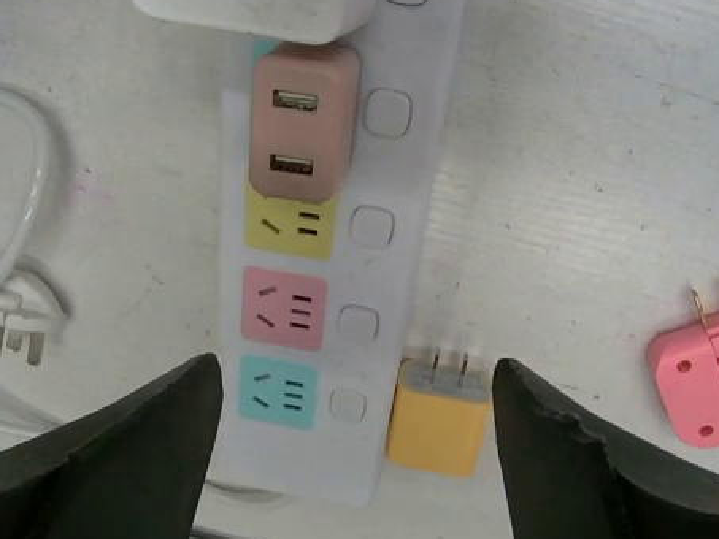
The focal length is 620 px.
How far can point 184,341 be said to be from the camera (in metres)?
0.305

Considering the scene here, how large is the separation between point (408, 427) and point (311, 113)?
0.505 ft

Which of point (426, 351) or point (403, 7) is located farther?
point (426, 351)

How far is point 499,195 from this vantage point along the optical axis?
0.251 meters

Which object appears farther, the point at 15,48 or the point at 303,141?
the point at 15,48

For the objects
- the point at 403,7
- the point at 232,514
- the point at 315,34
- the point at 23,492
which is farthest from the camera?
the point at 232,514

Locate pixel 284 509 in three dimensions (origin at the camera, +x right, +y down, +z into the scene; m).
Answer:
(-0.042, 0.135, 0.342)

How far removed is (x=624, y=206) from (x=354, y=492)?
0.175m

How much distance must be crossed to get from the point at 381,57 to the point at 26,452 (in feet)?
0.537

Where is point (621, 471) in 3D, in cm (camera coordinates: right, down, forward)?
(3.5, 2.7, 8.0)

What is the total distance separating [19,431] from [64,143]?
0.576 ft

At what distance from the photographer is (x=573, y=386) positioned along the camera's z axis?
0.281 meters

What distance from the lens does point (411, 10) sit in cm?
20.2

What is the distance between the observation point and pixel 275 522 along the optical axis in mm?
348

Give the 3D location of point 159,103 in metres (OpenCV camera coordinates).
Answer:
(-0.081, -0.067, 0.258)

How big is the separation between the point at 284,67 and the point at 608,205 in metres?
0.144

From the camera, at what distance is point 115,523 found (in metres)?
0.096

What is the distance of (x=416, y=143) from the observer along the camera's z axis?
21.9 centimetres

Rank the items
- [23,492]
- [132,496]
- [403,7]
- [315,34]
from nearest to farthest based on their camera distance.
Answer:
1. [23,492]
2. [132,496]
3. [315,34]
4. [403,7]

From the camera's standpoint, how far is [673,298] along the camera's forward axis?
25.7 cm

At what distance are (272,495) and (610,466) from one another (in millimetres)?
288

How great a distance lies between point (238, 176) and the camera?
0.234 metres
